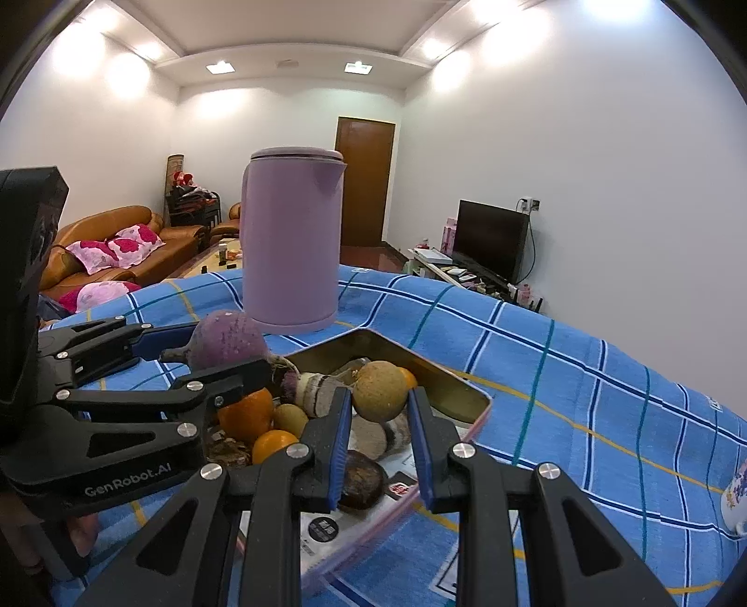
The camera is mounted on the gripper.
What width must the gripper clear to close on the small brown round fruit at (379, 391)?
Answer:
2.2 cm
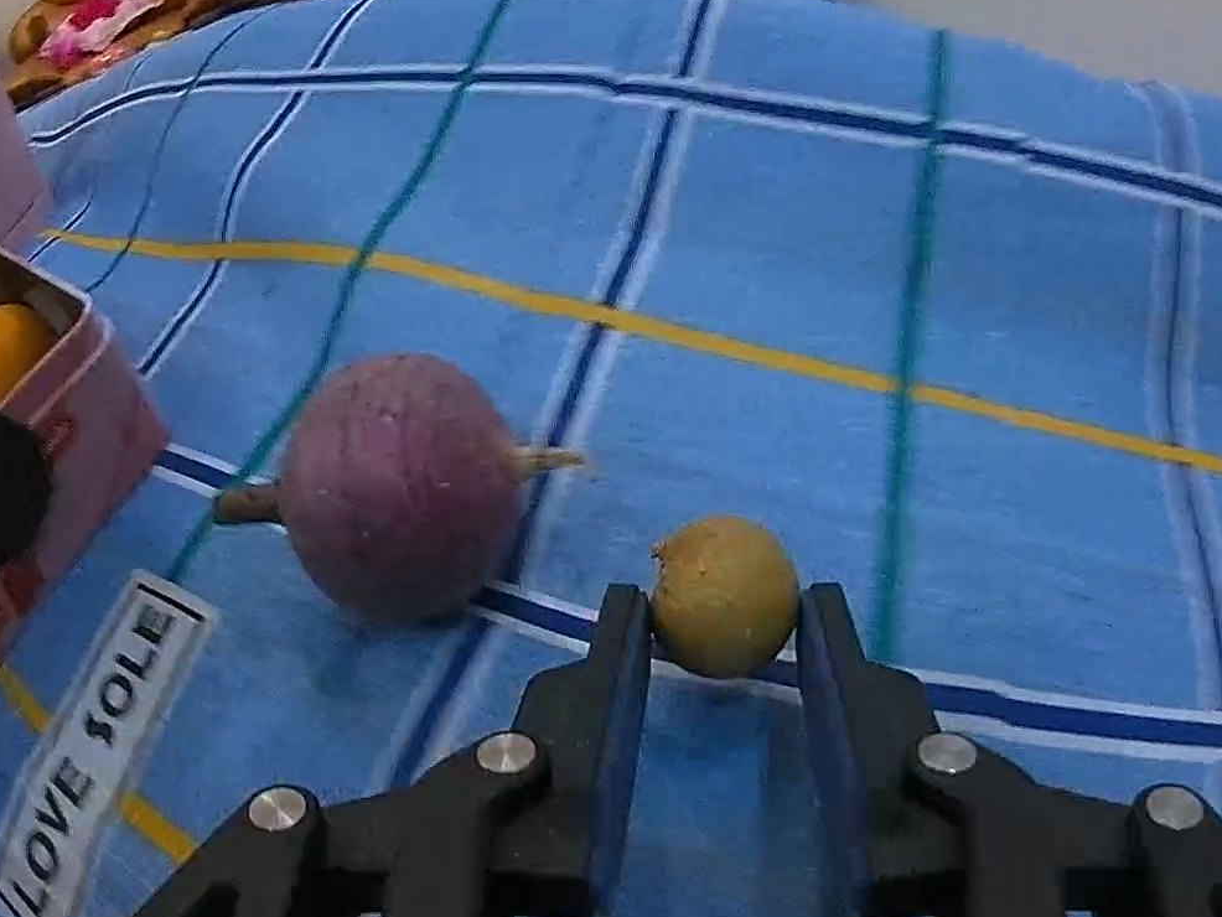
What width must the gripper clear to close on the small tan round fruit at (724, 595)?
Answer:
2.2 cm
